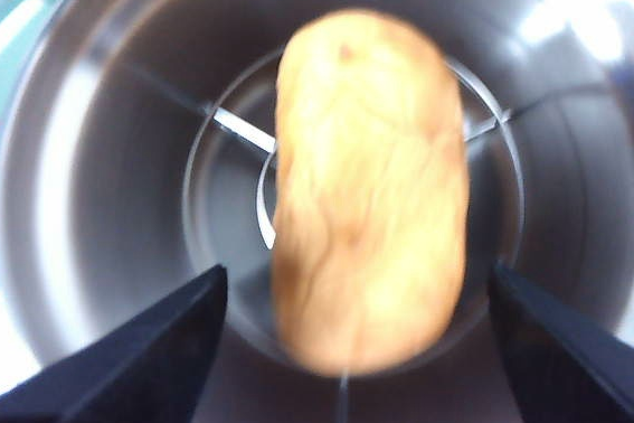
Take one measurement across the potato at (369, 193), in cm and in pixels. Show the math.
True span ≈ 4.4 cm
Opposite edges: (277, 190), (468, 197)
Span in pixels = √((468 − 277)² + (197 − 190)²) = 191 px
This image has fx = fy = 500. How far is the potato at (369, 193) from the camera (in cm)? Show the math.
Depth = focal length × true span ÷ span in pixels = 500 × 4.4 ÷ 191 = 11.5 cm
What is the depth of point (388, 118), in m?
0.114
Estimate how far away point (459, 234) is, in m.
0.115
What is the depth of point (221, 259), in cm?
18.5
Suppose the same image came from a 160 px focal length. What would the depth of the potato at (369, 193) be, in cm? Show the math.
Depth = focal length × true span ÷ span in pixels = 160 × 4.4 ÷ 191 = 3.7 cm
